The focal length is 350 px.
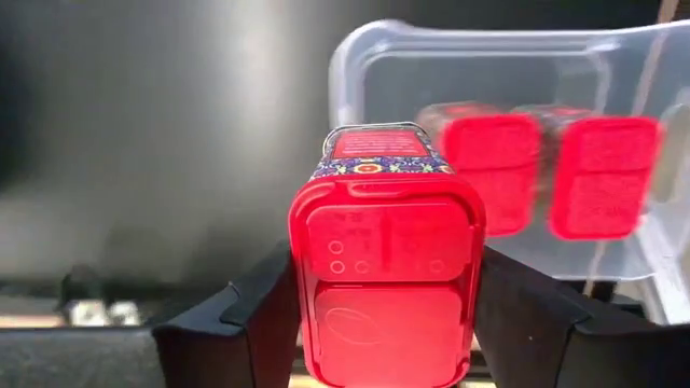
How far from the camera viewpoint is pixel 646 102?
24.1cm

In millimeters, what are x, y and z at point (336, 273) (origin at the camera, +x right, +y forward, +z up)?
(-3, 88, -19)

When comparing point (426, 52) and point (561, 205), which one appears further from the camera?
point (426, 52)

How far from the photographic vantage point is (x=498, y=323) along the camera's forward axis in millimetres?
81

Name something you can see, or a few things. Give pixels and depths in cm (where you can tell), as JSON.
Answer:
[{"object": "red spice tin", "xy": [385, 259], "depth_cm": 8.6}, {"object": "clear bin", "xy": [507, 65]}]

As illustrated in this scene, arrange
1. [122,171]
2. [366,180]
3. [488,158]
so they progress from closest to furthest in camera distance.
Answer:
[366,180] < [488,158] < [122,171]

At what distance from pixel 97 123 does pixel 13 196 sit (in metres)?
0.105

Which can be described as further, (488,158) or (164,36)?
(164,36)

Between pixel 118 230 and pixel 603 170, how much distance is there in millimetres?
350

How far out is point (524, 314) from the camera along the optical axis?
7.1 centimetres

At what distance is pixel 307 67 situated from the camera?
0.247m

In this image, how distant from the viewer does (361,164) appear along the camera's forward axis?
0.312 ft

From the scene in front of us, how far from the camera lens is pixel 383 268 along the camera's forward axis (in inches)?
3.43

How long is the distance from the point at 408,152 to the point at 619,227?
0.159 m

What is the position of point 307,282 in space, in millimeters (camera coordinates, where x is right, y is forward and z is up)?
(-10, 91, -22)

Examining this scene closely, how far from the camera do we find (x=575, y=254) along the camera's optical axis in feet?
0.847

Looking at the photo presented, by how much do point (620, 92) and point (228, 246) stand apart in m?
0.319

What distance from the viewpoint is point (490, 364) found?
86 mm
